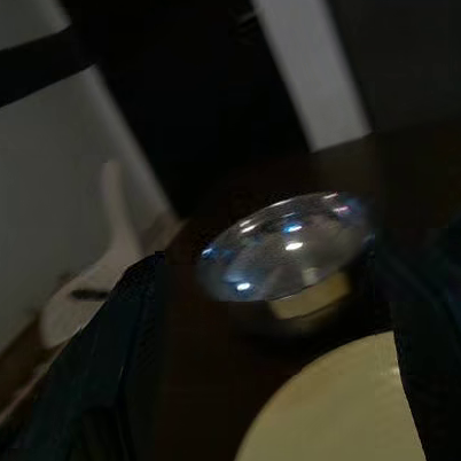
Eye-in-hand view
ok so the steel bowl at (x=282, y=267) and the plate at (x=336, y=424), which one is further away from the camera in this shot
The steel bowl is deeper.
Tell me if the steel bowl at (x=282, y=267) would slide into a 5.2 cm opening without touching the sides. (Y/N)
N
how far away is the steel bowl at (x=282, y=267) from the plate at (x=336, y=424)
Close to 15.1 cm.
